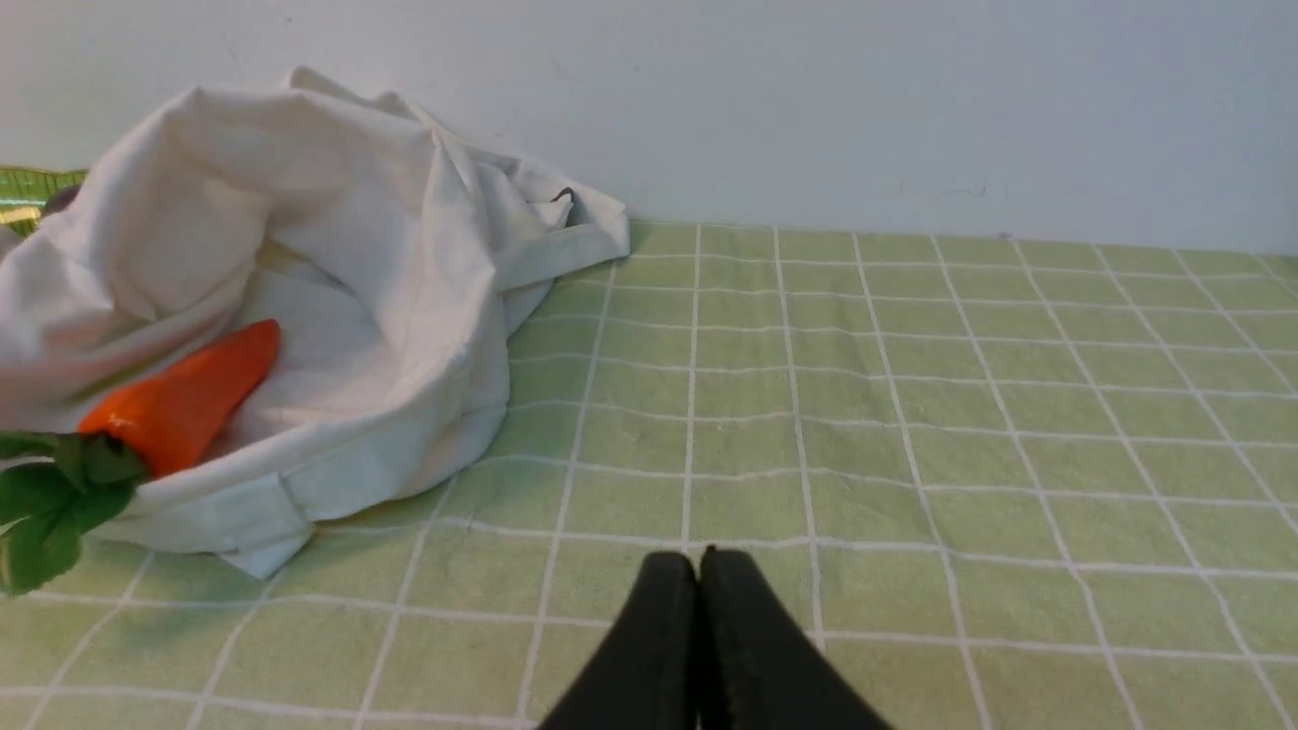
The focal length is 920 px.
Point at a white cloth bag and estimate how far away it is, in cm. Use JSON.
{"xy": [335, 305], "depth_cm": 45.5}
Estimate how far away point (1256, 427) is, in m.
0.42
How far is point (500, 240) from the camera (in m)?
0.47
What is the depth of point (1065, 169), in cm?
54.0
